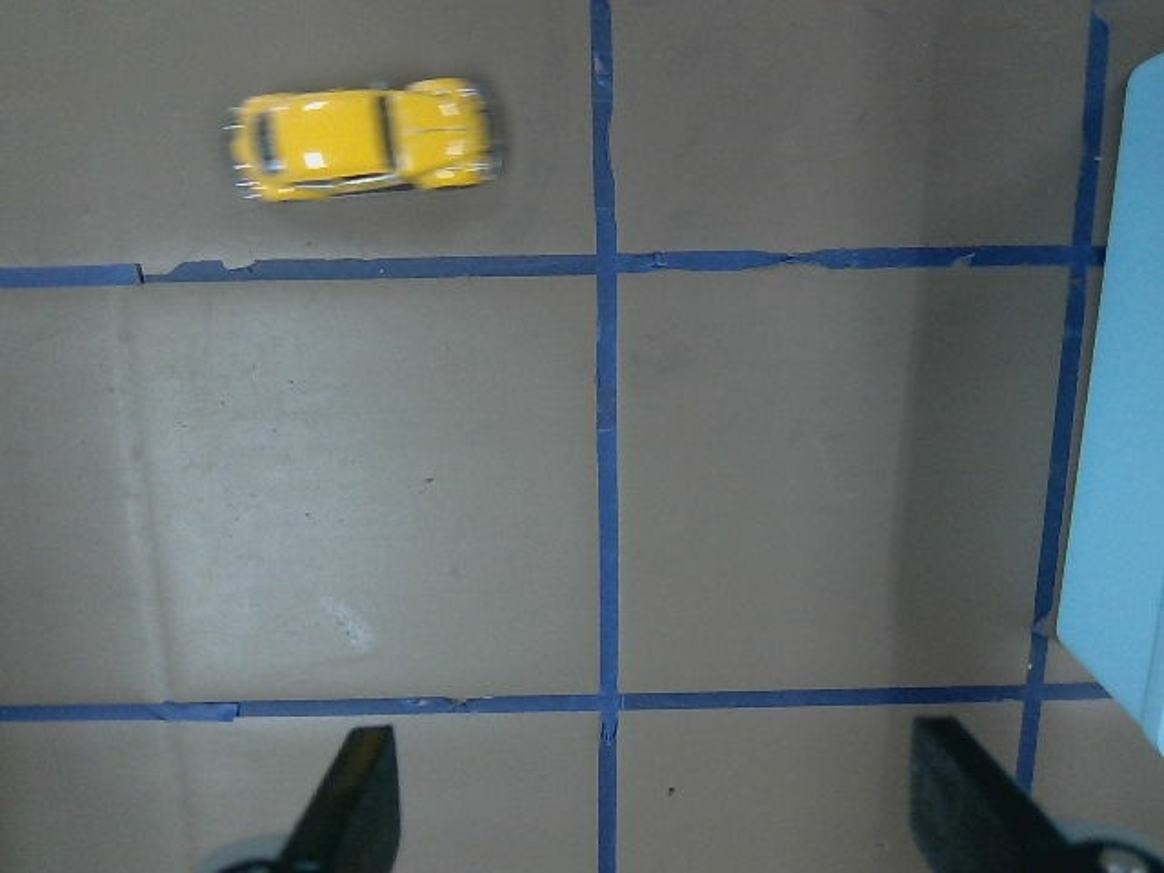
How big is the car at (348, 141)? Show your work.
True size ≈ 12.7 cm
Edge pixels: (232, 152), (492, 129)
Size in the image = √((492 − 232)² + (152 − 129)²) = 261 px
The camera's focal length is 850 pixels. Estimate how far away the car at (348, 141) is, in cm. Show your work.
Depth = focal length × true size / size in the image = 850 × 12.7 / 261 = 41.4 cm
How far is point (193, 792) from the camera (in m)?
0.482
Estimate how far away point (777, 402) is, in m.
0.436
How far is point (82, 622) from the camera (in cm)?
45.9
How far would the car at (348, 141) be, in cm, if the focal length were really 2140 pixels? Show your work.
Depth = focal length × true size / size in the image = 2140 × 12.7 / 261 = 104.1 cm
